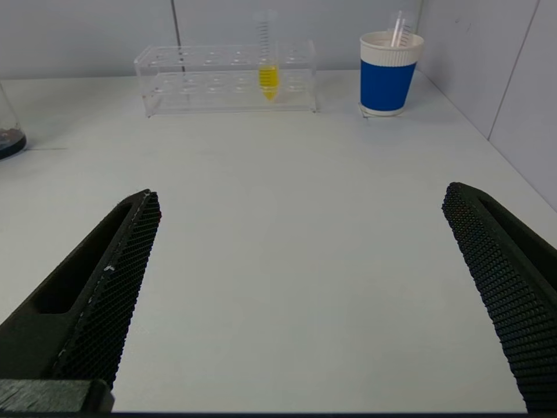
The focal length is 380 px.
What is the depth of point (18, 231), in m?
0.332
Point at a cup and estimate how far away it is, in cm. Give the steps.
Position in the image: (387, 61)
Endpoints: (391, 33), (391, 115)
Apparent size = 115 - 33 = 82 px
Real size ≈ 10.4 cm
Distance = focal length · real size / apparent size = 380 · 10.4 / 82 = 48.2 cm
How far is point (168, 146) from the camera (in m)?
0.449
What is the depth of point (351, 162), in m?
0.409
